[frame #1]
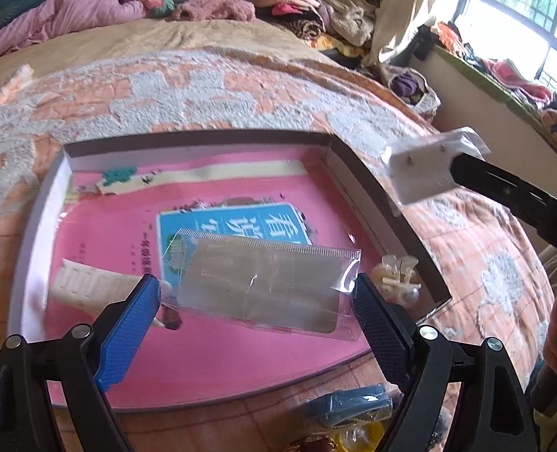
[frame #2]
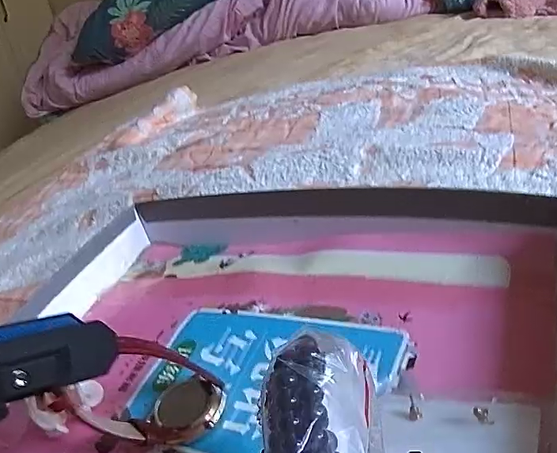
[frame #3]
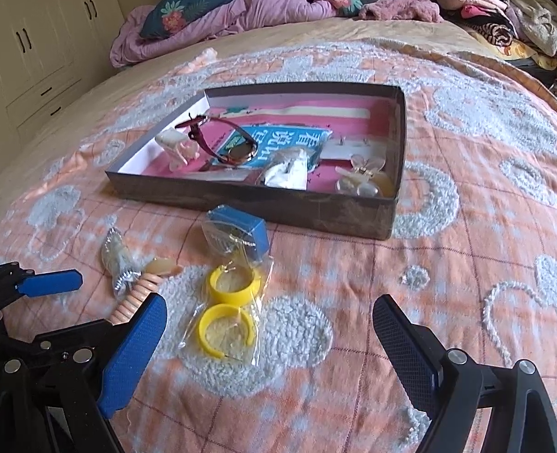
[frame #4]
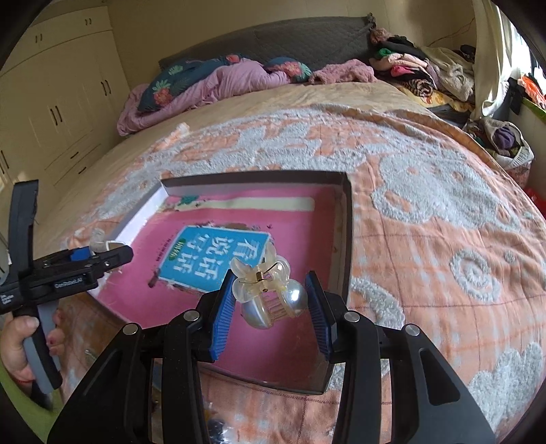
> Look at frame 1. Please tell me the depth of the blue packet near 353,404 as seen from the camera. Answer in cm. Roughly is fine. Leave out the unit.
12
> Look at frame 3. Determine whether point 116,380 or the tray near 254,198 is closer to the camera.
point 116,380
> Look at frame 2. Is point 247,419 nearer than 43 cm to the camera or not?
yes
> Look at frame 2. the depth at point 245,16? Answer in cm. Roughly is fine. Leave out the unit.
137
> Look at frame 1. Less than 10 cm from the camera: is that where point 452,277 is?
no
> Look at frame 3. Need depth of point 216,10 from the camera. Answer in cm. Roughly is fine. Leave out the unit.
115
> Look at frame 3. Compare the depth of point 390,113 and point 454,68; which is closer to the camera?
point 390,113
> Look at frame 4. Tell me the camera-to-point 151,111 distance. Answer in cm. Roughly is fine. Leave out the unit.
117
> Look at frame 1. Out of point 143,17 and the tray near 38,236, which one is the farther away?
point 143,17
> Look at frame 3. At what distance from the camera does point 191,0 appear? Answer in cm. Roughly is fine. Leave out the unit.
110
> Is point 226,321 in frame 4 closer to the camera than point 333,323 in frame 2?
yes
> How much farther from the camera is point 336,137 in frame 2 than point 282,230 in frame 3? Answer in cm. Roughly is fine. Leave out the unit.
25
